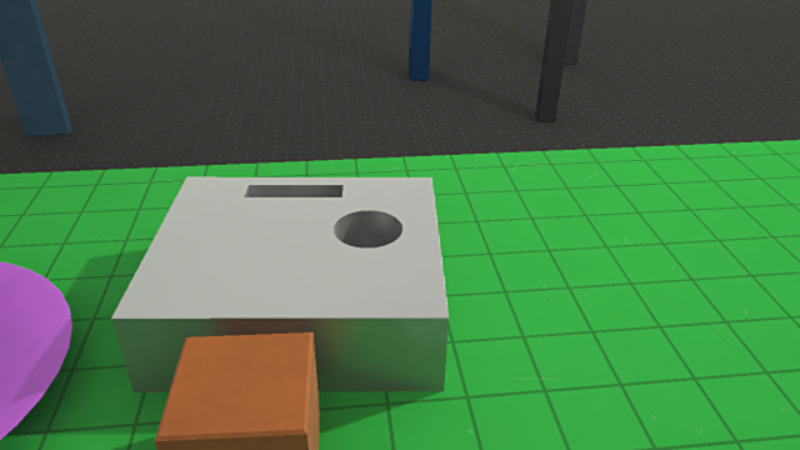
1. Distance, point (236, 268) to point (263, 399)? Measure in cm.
10 centimetres
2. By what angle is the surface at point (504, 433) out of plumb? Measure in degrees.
90 deg
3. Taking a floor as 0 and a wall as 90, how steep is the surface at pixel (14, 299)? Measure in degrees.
19 deg
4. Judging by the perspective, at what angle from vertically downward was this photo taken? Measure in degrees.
57 deg
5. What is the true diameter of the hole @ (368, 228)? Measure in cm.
4 centimetres
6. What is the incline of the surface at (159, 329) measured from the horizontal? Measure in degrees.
90 deg
